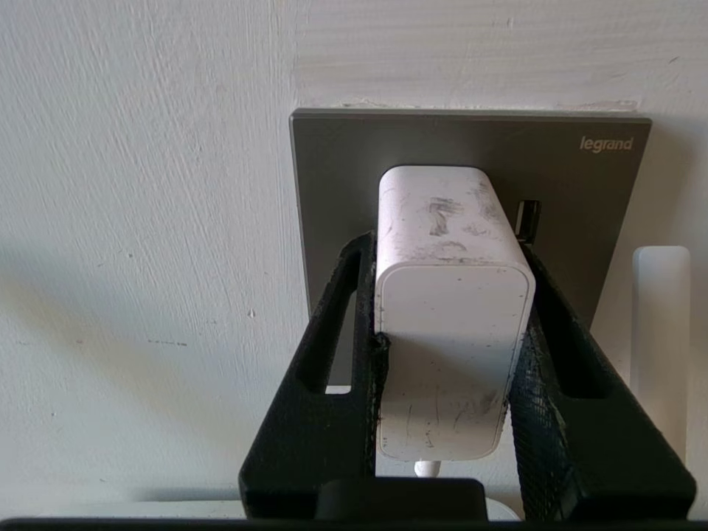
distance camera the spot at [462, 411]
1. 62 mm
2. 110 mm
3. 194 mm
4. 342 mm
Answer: 2
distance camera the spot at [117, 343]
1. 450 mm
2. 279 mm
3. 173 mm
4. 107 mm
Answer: 3
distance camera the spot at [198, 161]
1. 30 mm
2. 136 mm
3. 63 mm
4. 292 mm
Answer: 2
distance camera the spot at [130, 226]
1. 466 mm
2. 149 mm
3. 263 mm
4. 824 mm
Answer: 2
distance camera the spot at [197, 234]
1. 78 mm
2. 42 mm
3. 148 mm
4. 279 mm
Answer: 3
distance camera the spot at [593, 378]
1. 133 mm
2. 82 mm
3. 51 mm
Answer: 2
